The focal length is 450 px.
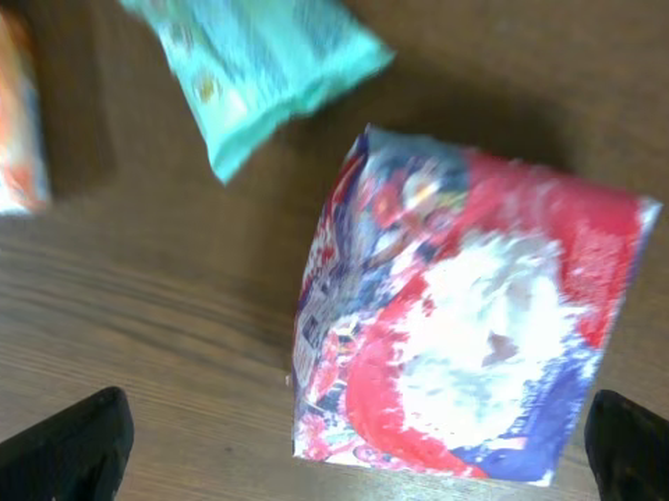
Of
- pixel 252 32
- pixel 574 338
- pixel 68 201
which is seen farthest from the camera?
pixel 68 201

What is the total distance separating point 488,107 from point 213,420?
198mm

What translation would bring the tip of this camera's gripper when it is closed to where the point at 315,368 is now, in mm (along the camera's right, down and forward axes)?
(-11, 8, 71)

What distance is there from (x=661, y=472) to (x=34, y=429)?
0.102 meters

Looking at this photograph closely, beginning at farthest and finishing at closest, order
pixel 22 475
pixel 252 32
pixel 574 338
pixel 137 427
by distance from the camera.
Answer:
pixel 137 427, pixel 574 338, pixel 252 32, pixel 22 475

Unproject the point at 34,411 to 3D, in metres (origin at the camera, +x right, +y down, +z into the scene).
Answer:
(-0.139, 0.074, 0.214)

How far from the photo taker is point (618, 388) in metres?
0.244

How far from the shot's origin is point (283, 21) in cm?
14.6

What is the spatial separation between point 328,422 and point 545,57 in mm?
185

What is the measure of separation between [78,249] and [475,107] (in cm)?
18.7

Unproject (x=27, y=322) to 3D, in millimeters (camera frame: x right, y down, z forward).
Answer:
(-136, 32, 204)

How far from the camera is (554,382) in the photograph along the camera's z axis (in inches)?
6.82

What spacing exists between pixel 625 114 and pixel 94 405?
24.3 centimetres

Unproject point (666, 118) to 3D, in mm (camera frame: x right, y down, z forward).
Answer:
(164, -65, 214)

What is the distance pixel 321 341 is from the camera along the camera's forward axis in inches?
6.49

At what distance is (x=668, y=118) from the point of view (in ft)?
0.701

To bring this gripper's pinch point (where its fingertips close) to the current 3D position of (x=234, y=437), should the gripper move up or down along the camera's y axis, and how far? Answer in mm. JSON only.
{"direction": "down", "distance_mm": 59}

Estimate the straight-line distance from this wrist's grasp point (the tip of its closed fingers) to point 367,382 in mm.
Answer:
73

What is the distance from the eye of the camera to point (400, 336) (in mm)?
161

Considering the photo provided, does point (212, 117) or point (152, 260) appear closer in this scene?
point (212, 117)

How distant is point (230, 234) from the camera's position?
205mm

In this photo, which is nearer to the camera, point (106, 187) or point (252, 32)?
point (252, 32)

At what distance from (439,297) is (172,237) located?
11.9 centimetres

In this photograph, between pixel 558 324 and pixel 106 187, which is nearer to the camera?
pixel 558 324

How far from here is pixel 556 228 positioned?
0.515 ft

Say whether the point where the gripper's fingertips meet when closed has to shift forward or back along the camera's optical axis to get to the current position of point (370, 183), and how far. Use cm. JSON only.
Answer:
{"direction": "forward", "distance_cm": 5.7}

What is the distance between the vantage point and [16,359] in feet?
0.681
